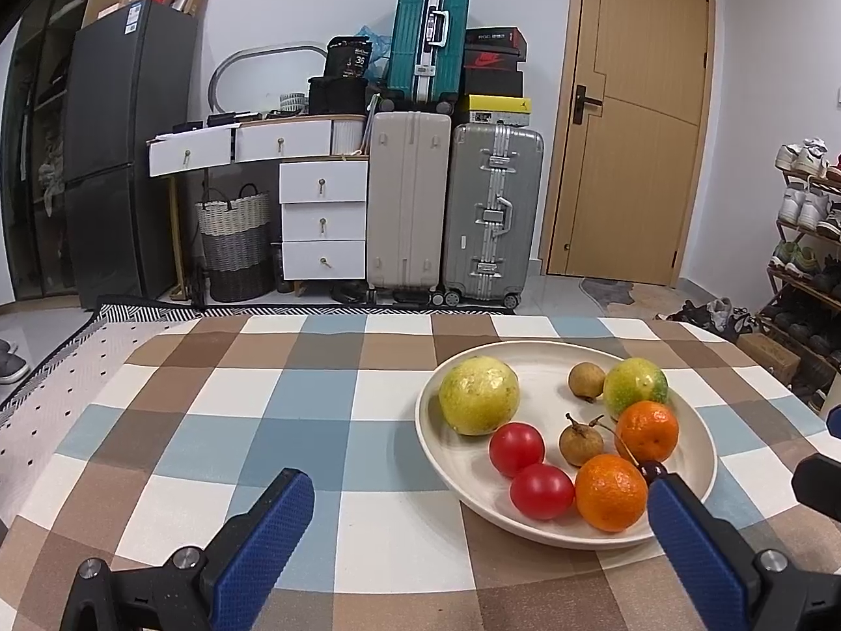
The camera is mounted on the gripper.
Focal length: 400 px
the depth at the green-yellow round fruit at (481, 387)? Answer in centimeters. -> I'd say 22.8 centimeters.
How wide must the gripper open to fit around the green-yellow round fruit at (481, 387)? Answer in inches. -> Looks like 1.9 inches.
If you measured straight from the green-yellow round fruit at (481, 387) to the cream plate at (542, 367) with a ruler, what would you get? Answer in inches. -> That's roughly 4.3 inches.
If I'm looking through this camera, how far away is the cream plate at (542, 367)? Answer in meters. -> Roughly 0.325 meters.
